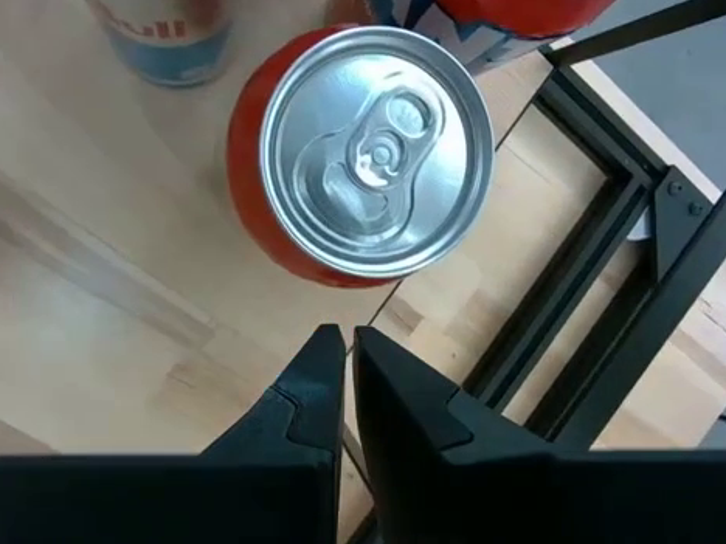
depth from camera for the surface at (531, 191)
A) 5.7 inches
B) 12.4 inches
B
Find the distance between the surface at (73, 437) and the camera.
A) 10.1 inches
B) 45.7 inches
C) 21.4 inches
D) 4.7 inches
A
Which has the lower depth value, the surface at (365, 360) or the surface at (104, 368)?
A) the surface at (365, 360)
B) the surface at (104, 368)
A
